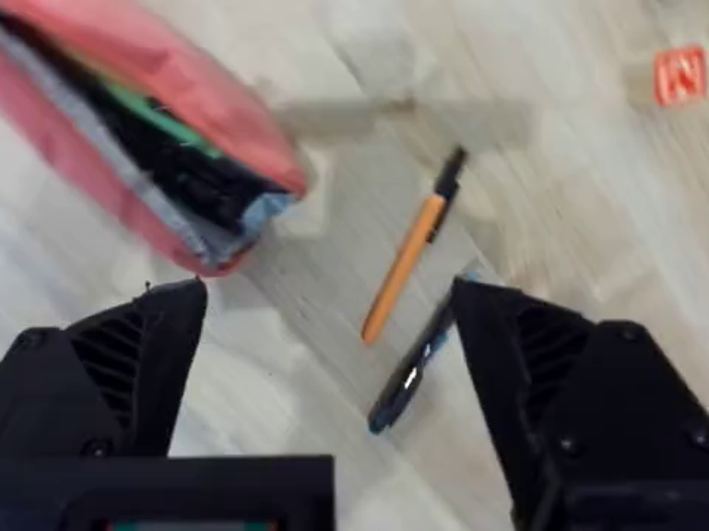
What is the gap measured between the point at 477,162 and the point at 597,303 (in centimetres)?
13.5

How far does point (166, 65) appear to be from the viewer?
0.249 m

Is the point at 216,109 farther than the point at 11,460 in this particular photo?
Yes

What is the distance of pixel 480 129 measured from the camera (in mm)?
350

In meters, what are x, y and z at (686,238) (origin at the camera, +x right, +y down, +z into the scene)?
(0.228, -0.019, 0.385)

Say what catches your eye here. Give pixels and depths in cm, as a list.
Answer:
- orange pen (409, 266): 36.2 cm
- black pen (415, 368): 38.5 cm

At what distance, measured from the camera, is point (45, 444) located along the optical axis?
0.346 ft

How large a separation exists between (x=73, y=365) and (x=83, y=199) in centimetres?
24.5

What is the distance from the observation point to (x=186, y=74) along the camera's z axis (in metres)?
0.251

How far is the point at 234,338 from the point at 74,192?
0.141 m

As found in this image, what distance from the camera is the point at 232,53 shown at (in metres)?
0.322

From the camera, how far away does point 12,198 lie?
0.332 meters

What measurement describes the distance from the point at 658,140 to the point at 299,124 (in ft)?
0.770

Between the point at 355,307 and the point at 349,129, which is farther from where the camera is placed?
the point at 355,307

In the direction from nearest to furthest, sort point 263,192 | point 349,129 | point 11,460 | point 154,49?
point 11,460 < point 154,49 < point 263,192 < point 349,129

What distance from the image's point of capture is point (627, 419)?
115 millimetres

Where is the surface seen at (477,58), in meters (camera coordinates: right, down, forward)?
(0.076, -0.129, 0.338)

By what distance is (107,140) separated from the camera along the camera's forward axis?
24.6 centimetres
